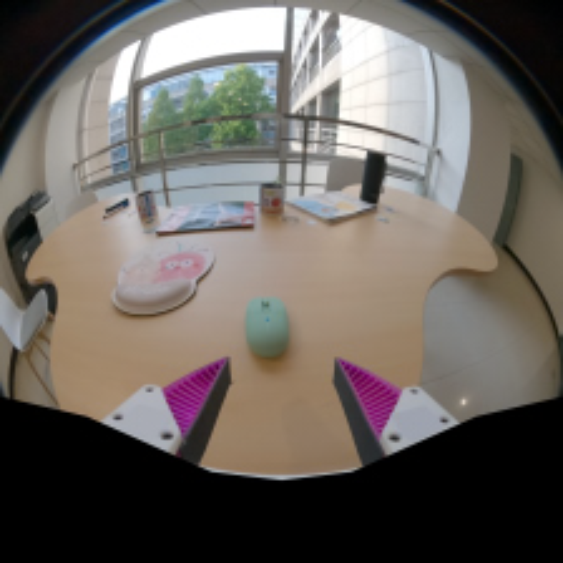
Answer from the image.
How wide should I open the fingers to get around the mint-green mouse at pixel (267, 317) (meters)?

Approx. 0.051 m.

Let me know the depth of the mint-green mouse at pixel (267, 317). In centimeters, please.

Approx. 28.5 cm.

